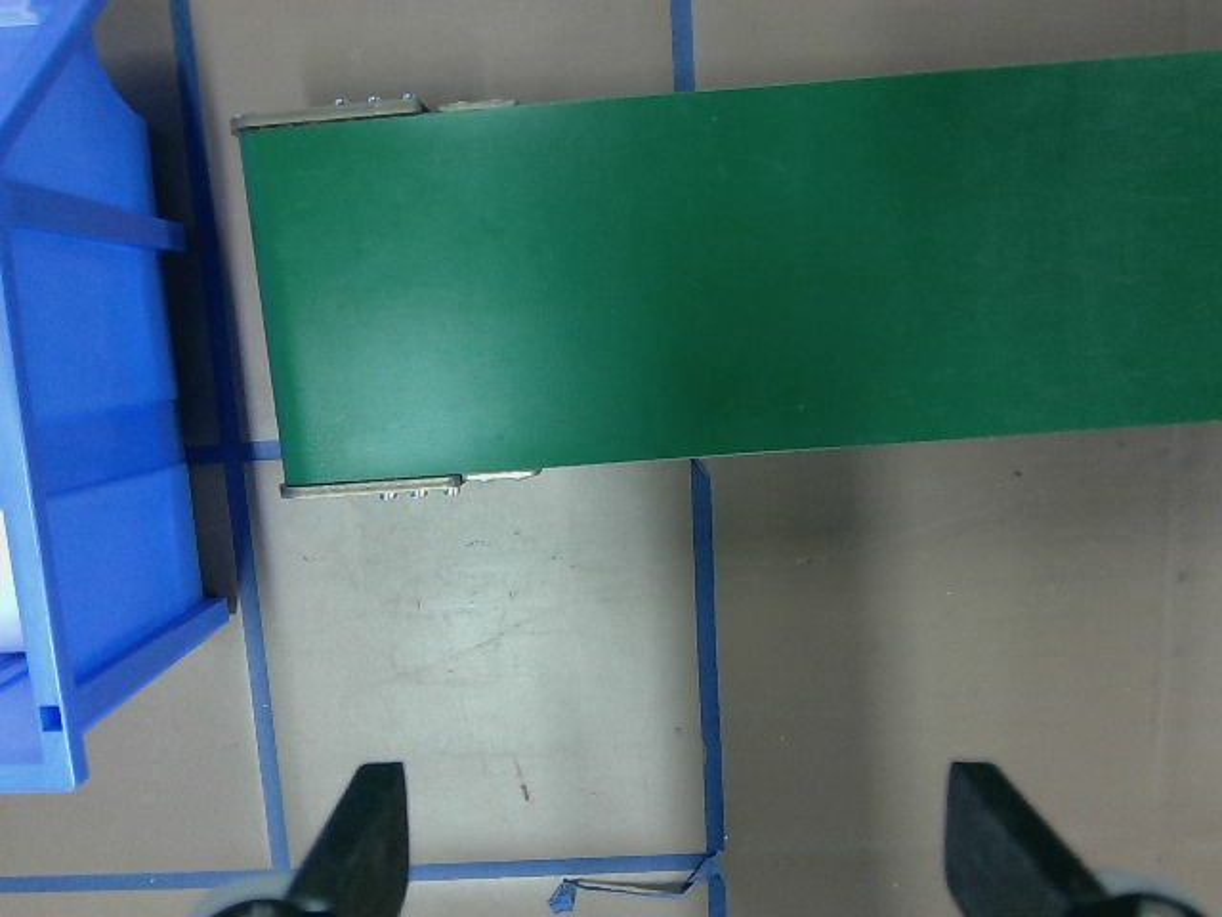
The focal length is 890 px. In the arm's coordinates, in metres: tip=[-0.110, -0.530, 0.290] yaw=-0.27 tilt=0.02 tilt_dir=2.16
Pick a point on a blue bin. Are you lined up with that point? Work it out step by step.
Blue bin: pixel (104, 606)
Going straight down, the gripper lands at: (653, 515)
Error right in the picture ≈ -0.235 m
Error up in the picture ≈ -0.021 m
Picture right, in the arm's axes = (cos(yaw), sin(yaw)) = (cos(-0.27), sin(-0.27)) = (0.964, -0.267)
Picture up, in the arm's axes = (-sin(yaw), cos(yaw)) = (0.267, 0.964)
Move = error right × picture right + error up × picture up = -0.235 × (0.964, -0.267) + (-0.021) × (0.267, 0.964) = (-0.232, 0.043) m
Target = tip + move = (-0.110, -0.530) + (-0.232, 0.043) = (-0.342, -0.487) m
Length of the move = √((-0.232)² + 0.043²) = 0.236 m
Lined up (within 0.02 m)? 0.236 ≥ 0.02, so no
